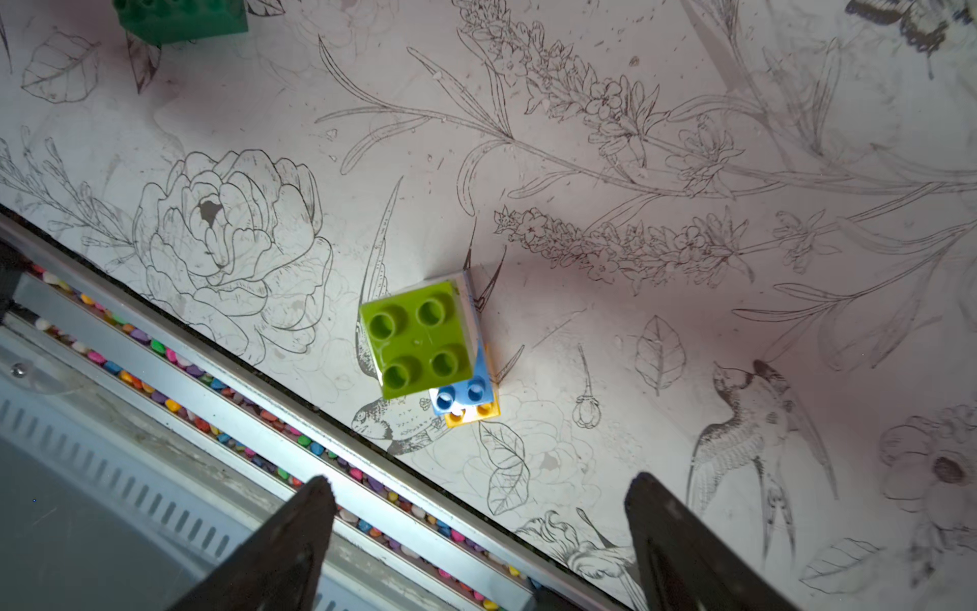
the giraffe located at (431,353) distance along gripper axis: 0.030 m
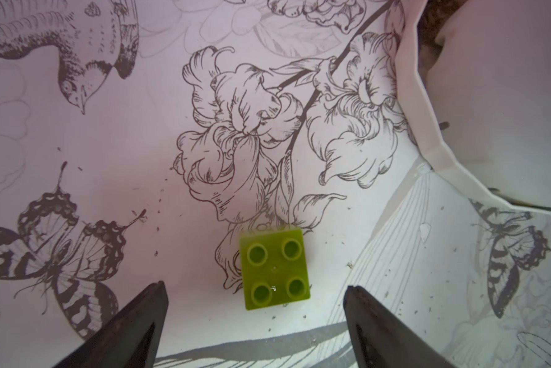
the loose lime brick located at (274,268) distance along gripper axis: 0.006 m
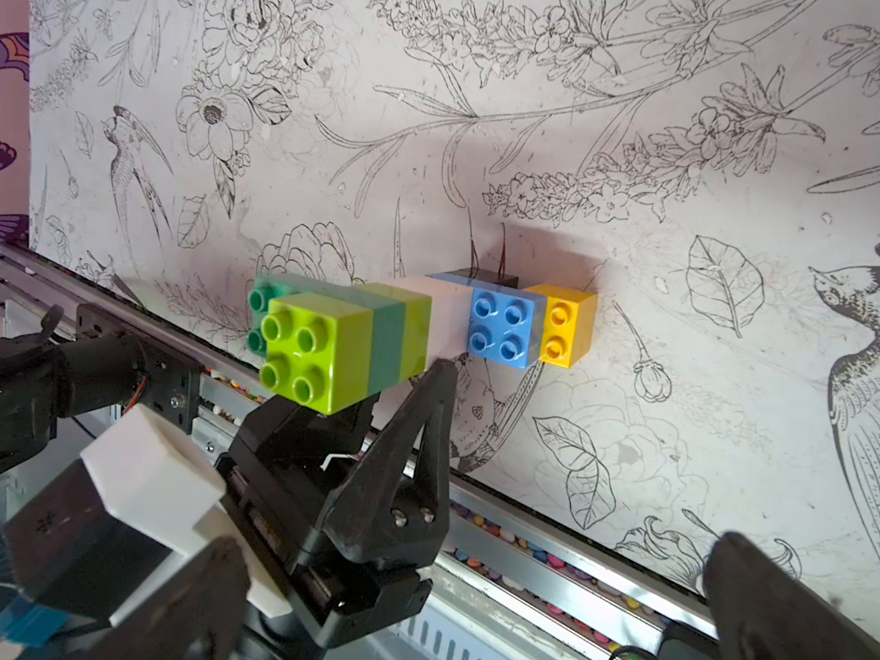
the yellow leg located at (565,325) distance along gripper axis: 0.149 m
